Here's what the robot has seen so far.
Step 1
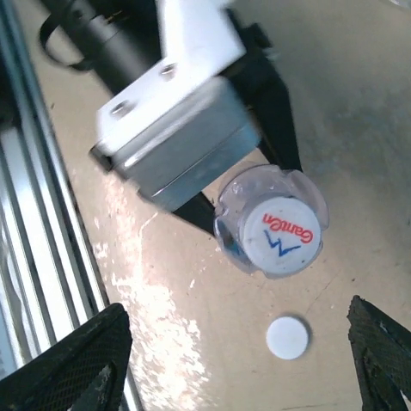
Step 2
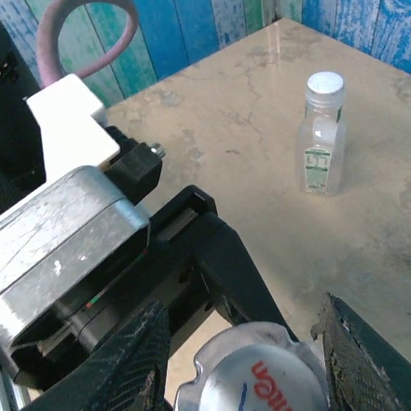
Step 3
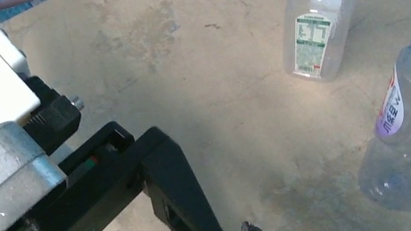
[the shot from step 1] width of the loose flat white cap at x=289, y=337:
0.041 m
